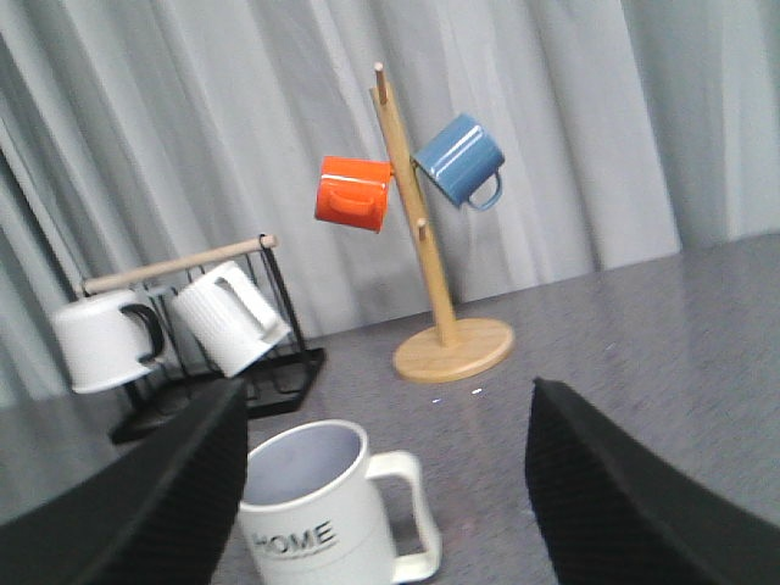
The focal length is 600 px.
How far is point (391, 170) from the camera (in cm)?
60.8
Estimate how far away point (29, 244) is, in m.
0.834
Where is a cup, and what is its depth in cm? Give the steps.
Pixel: (461, 157)
Edge pixels: (441, 190), (495, 142)
Apparent size = sqrt((495 - 441)^2 + (190 - 142)^2) = 72 px
Physical size: about 6.9 cm
Distance from the camera = focal length * physical size / apparent size = 600 * 6.9 / 72 = 57.5 cm
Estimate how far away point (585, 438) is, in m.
0.090
